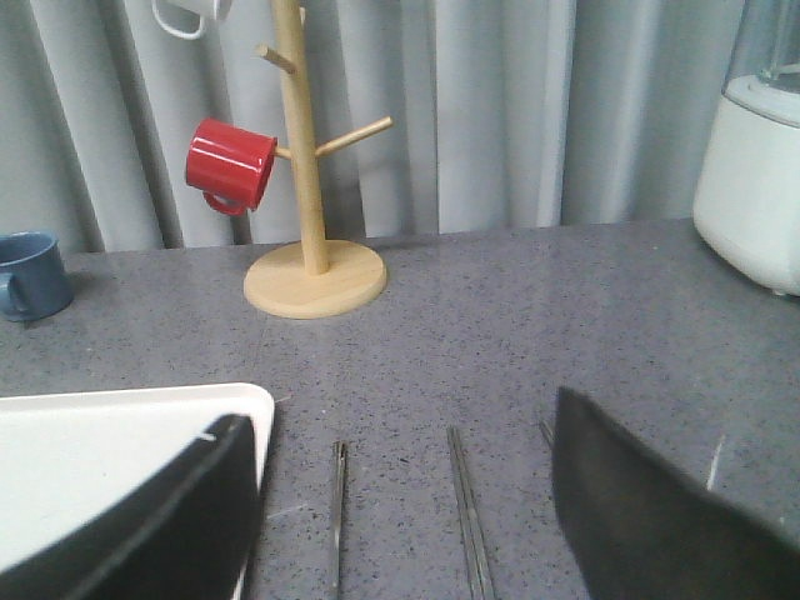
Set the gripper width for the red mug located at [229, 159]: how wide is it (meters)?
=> About 0.072 meters across.
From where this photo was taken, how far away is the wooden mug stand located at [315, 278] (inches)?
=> 24.9 inches, roughly.
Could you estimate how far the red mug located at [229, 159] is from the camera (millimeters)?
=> Roughly 546 millimeters from the viewpoint.
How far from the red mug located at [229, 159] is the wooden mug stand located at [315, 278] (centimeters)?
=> Roughly 15.0 centimeters.
